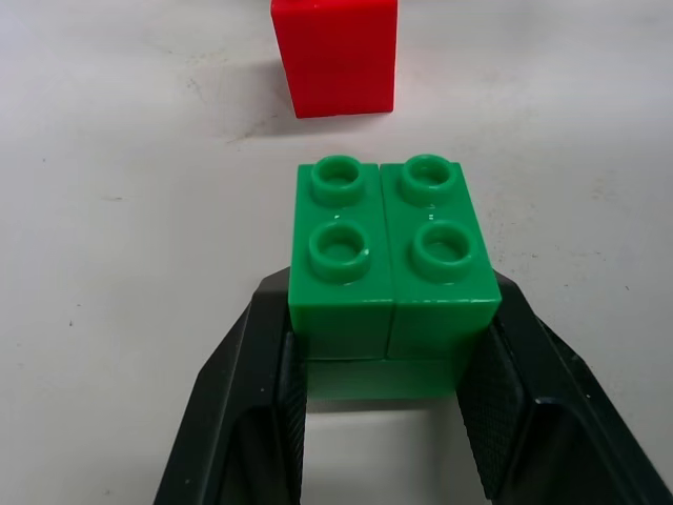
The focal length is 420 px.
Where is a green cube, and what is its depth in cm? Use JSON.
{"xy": [340, 270], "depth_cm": 6.5}
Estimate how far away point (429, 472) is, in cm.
7.8
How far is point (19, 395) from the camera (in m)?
0.093
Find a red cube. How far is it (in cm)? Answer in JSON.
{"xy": [334, 42], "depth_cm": 10.4}
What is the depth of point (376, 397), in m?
0.081
